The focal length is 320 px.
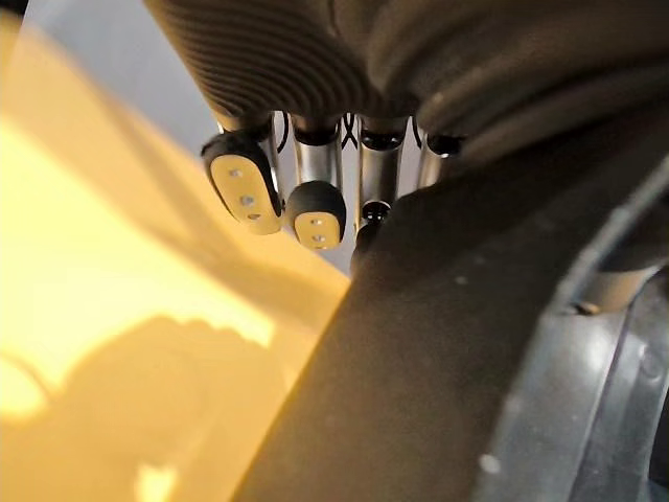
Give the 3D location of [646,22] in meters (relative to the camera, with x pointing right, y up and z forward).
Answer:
(0.039, 0.031, 0.039)

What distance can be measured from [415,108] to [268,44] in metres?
0.032

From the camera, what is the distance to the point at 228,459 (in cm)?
17.0

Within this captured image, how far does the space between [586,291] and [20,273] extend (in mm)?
254

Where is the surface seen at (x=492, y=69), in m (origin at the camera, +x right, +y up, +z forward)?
(0.024, 0.030, 0.050)

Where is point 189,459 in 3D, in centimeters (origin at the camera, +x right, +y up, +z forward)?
(-7.8, -10.1, 16.1)

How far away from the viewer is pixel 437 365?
0.212 ft

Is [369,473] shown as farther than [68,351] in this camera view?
No

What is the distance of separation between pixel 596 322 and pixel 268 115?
0.430ft

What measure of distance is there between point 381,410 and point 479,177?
5.4cm

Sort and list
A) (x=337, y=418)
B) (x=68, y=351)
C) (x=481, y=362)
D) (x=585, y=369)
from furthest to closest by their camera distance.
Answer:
(x=68, y=351), (x=585, y=369), (x=337, y=418), (x=481, y=362)

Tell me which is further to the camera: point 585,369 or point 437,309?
point 585,369

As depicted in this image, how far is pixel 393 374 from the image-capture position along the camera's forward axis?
0.227 feet

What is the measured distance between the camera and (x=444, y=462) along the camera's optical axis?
57 millimetres

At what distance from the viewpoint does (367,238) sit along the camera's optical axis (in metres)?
0.122

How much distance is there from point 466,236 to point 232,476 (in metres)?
0.176

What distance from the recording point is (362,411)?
73 millimetres

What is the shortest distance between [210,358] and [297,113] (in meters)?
0.174

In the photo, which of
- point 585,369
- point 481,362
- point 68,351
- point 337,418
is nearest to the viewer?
point 481,362

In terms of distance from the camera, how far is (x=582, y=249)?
0.179ft

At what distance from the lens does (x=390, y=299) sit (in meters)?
0.077

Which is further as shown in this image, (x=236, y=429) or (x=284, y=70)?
(x=236, y=429)

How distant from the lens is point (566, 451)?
0.385 ft
